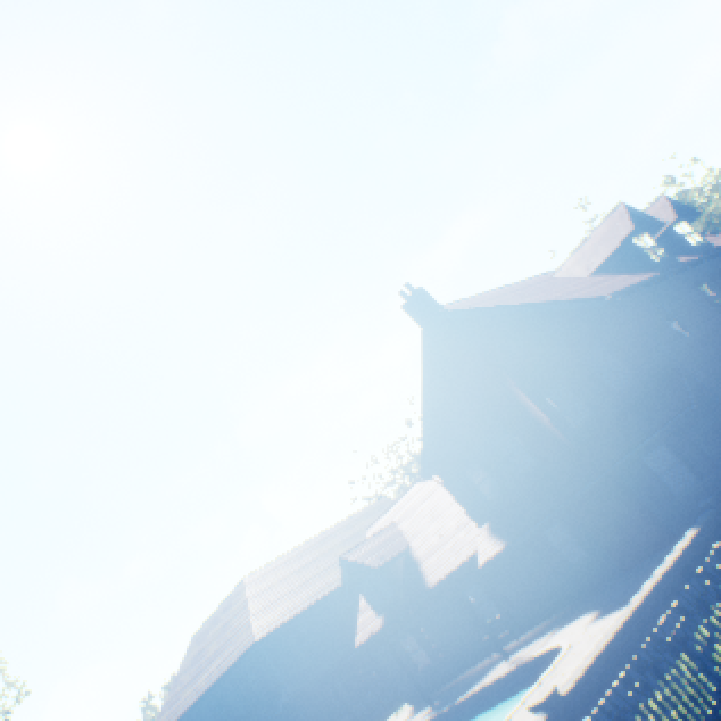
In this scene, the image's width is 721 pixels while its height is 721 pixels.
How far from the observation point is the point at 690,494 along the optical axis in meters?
24.9

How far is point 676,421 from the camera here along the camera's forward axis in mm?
23149

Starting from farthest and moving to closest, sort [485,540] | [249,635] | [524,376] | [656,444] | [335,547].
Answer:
[335,547] → [249,635] → [485,540] → [524,376] → [656,444]

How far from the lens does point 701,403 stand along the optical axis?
944 inches

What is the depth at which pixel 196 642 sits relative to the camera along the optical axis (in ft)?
175

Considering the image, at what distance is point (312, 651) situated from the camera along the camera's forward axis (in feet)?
153

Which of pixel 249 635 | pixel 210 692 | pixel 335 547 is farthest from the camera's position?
pixel 335 547

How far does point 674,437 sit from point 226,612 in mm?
34577

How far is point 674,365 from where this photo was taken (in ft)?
79.3

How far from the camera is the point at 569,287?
2857cm

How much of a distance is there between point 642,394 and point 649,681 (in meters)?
16.6

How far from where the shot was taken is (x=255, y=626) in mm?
42667

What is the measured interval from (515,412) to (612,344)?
4.18m

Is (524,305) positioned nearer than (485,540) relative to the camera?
Yes

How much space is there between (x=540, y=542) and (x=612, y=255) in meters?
11.6

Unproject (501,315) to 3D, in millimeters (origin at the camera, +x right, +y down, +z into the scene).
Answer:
(4908, -1694, 27358)

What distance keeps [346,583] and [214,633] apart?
19054 mm

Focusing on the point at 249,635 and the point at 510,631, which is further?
the point at 249,635

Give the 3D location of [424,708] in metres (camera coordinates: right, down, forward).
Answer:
(2.33, 14.11, 30.70)

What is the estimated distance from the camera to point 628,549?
25.9 m

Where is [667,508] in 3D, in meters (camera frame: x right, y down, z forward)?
(9.72, 4.76, 25.39)

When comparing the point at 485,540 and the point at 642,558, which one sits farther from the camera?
the point at 485,540

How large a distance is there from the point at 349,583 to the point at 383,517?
5.44 meters
